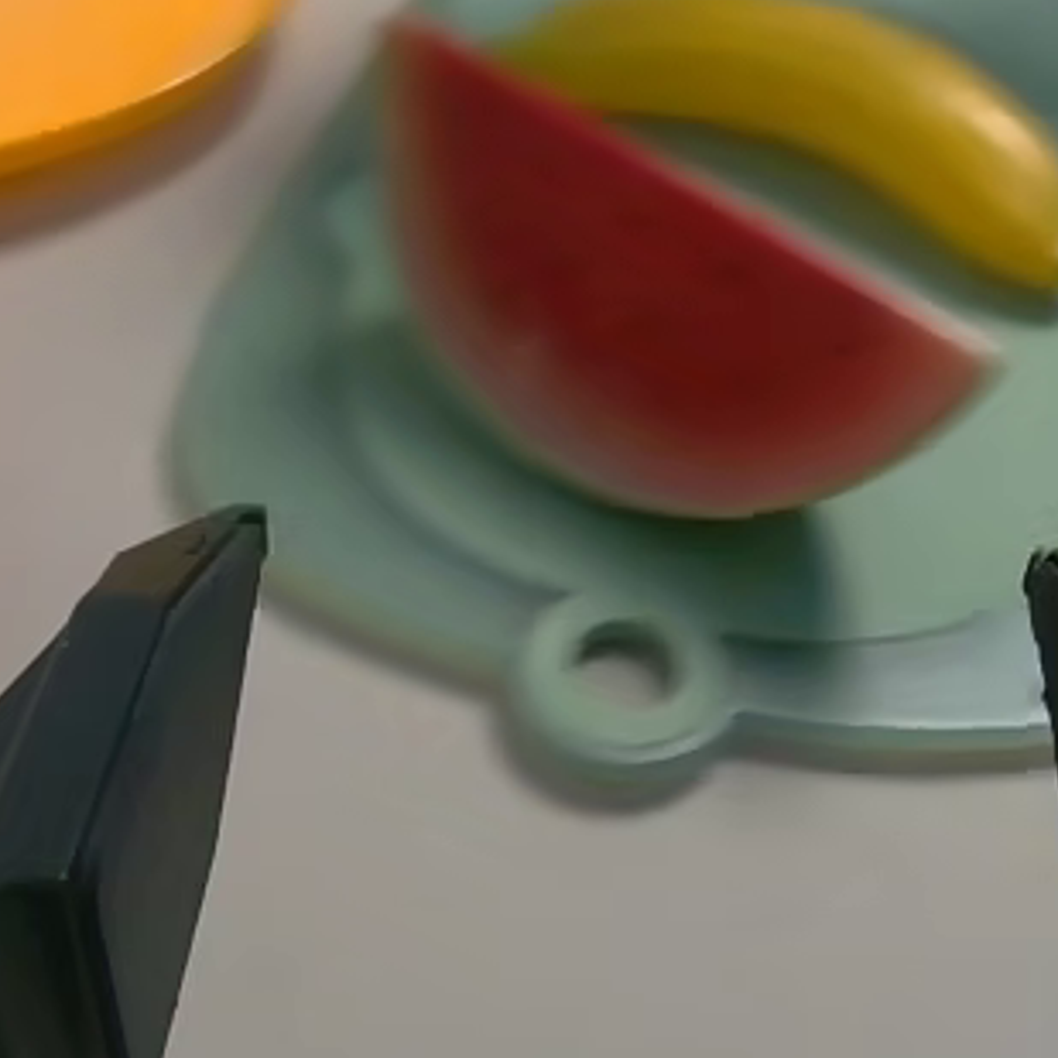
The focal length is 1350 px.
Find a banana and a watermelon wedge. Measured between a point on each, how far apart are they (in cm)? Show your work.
Banana: at (826, 80), depth ≈ 32.4 cm
Watermelon wedge: at (676, 354), depth ≈ 22.1 cm
Offset in the image plane ≈ 9.1 cm
Depth offset = 32.4 − 22.1 = 10.3 cm
Straight-line distance = √(offset in the image plane² + depth offset²) = √(9.1² + 10.3²) = 13.7 cm
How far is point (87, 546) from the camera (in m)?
0.258
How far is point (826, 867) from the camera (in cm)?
21.4
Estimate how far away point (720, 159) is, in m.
0.339
